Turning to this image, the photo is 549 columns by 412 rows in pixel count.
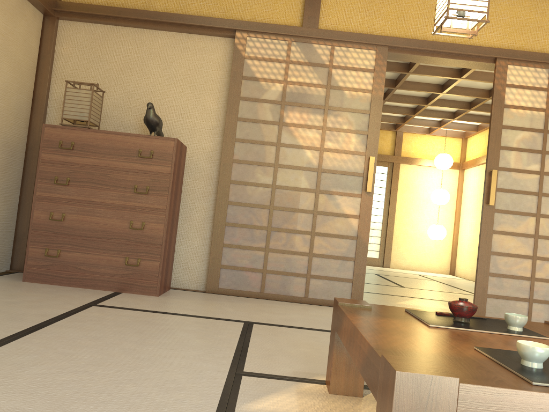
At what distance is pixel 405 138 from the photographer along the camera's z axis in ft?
33.2

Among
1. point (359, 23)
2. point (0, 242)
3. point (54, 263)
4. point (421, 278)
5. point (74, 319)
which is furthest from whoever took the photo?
point (421, 278)

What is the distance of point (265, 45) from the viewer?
410cm

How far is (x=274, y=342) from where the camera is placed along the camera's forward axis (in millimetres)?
2527

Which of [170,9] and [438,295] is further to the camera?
[438,295]

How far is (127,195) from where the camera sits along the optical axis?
3557 millimetres

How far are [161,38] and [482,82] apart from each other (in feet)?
16.1

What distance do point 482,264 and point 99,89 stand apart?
11.9ft

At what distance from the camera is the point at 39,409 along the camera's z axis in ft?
4.63

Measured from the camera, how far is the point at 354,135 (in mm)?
4064

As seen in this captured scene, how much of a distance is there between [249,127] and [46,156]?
1608 millimetres

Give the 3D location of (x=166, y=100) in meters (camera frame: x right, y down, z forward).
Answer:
(-0.95, -0.93, 4.18)

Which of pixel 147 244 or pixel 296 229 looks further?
pixel 296 229

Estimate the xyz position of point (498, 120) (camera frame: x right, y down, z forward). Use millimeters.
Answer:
(1912, -730, 4060)

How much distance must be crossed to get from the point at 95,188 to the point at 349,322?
2.61 m

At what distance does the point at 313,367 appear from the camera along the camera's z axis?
2143 millimetres

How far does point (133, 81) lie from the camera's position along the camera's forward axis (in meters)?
4.19

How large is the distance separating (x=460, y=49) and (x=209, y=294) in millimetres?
2997

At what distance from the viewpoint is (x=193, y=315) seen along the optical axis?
2.98 meters

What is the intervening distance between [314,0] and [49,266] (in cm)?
309

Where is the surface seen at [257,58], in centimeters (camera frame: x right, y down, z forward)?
(-15, -127, 409)

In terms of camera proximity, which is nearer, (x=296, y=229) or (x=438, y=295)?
(x=296, y=229)

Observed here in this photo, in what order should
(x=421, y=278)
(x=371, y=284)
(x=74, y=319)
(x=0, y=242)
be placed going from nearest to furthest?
1. (x=74, y=319)
2. (x=0, y=242)
3. (x=371, y=284)
4. (x=421, y=278)
